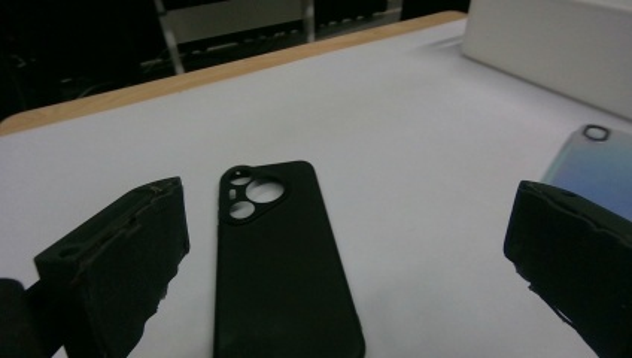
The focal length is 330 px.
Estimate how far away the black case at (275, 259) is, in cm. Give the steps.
Physical span ≈ 7.7 cm
Opposite edges: (218, 259), (340, 259)
Apparent span = 340 - 218 = 122 px
Depth = focal length · physical span / apparent span = 330 · 7.7 / 122 = 20.8 cm
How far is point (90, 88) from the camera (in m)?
1.698
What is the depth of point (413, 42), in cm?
50.0
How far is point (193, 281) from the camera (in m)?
0.204
